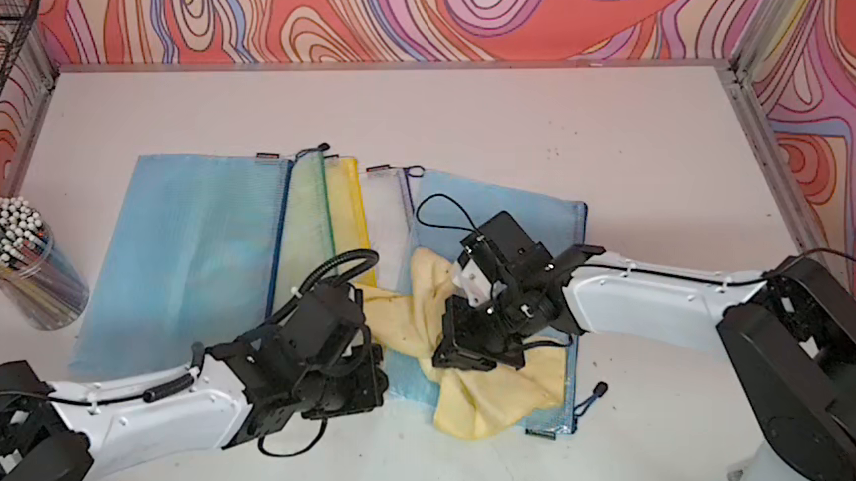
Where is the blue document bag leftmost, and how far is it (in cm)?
(192, 248), 101.3 cm
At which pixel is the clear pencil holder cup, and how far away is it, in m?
(11, 240), 0.809 m
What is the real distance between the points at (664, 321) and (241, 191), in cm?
63.9
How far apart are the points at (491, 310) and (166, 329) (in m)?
0.423
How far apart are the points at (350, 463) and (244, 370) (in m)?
0.279
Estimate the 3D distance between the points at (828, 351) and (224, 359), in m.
0.466
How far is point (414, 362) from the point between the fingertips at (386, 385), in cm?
5.1
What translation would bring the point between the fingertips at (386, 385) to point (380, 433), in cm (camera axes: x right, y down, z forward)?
-0.7, 5.6, -0.1
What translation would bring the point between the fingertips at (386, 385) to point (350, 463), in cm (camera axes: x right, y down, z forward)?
-4.2, 8.1, -2.4
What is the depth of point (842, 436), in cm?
46.3
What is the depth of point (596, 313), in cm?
64.7
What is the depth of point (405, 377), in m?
0.885
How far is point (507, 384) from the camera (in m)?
0.841
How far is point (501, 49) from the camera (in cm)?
125.4
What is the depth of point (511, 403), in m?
0.836
